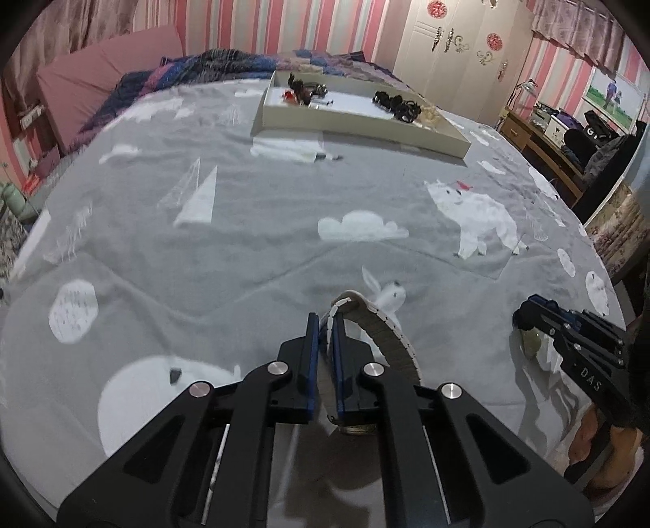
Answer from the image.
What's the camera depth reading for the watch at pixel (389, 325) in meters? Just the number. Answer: 0.131
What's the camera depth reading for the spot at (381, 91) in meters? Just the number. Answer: 0.438
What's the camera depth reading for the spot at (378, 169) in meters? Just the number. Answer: 0.277
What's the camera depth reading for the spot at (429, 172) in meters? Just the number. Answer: 0.301
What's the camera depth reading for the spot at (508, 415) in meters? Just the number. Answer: 0.125
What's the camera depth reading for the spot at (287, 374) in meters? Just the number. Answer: 0.074
